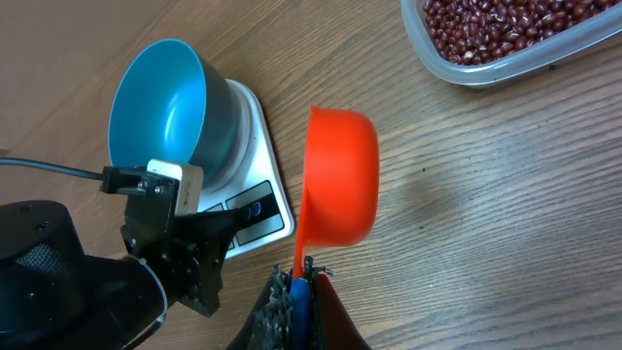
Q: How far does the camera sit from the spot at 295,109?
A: 36.3 cm
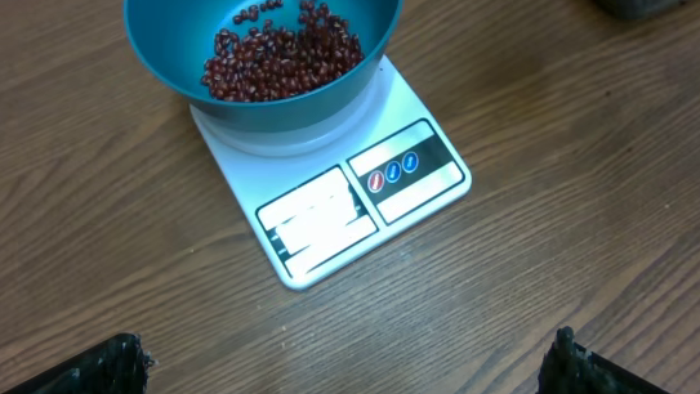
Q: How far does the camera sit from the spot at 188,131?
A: 33.6 cm
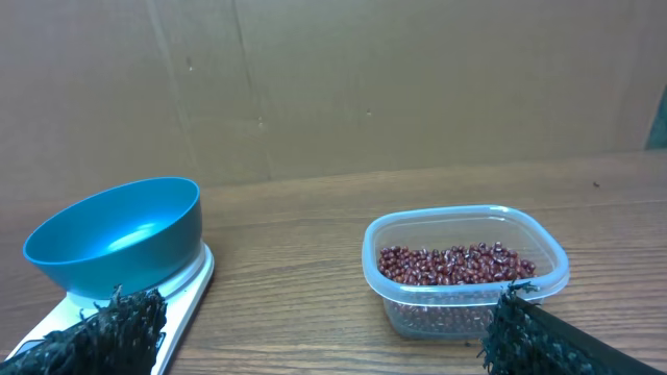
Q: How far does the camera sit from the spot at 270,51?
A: 54.7 cm
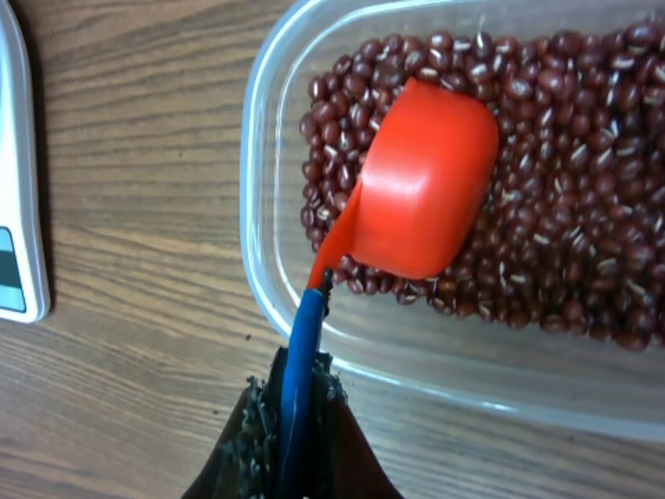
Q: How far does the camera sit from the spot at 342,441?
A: 6.9 cm
